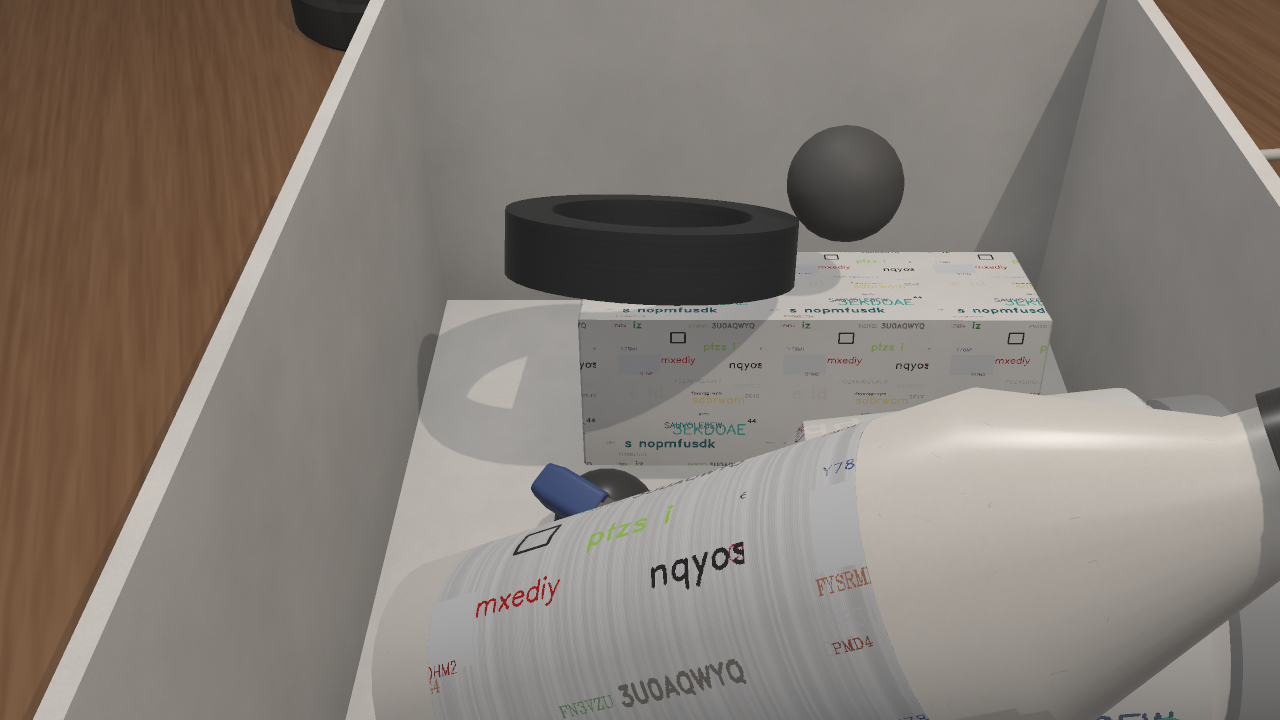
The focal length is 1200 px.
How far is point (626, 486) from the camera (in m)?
0.444
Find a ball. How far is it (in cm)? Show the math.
Location: (845, 183)
Opposite edges: (787, 183), (904, 183)
Span in the image = 904 - 787 = 117 px
True span ≈ 4.2 cm
Distance from the camera = focal length * true span / span in the image = 1200 * 4.2 / 117 = 43.1 cm
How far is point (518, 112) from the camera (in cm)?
52.6
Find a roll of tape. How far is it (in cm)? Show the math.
Location: (650, 252)
Opposite edges: (505, 244), (796, 255)
Span in the image = sqrt((796 - 505)^2 + (255 - 244)^2) = 291 px
True span ≈ 10.5 cm
Distance from the camera = focal length * true span / span in the image = 1200 * 10.5 / 291 = 43.3 cm
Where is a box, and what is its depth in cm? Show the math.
Location: (804, 354)
Opposite edges: (581, 398), (1039, 298)
Span in the image = sqrt((1039 - 581)^2 + (398 - 298)^2) = 469 px
True span ≈ 18.2 cm
Distance from the camera = focal length * true span / span in the image = 1200 * 18.2 / 469 = 46.6 cm
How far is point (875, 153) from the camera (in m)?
0.425
